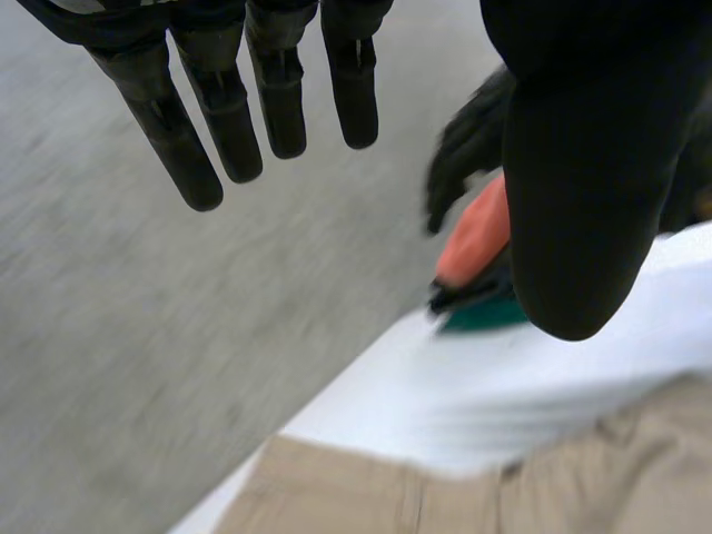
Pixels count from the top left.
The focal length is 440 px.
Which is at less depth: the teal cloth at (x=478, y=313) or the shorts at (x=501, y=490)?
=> The shorts is nearer.
